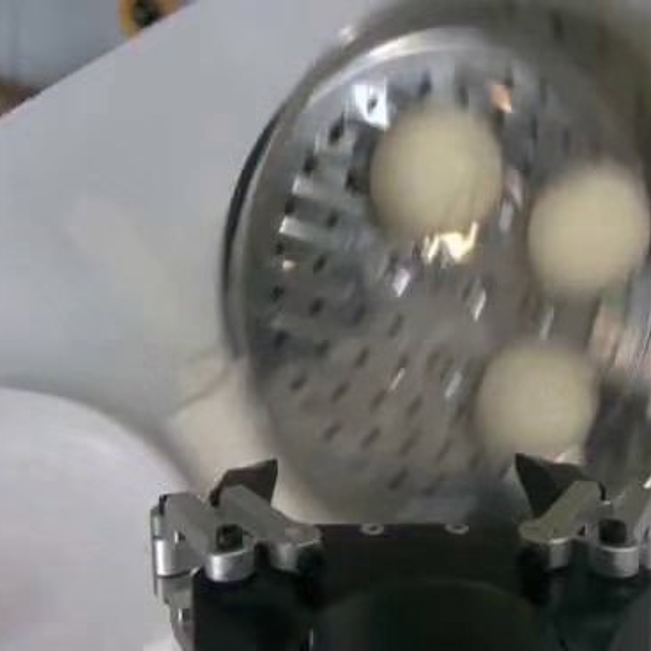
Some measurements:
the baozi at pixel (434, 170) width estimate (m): 0.074
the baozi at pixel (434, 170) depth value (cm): 31.1
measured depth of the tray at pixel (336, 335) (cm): 33.6
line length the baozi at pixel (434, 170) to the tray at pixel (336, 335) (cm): 10.6
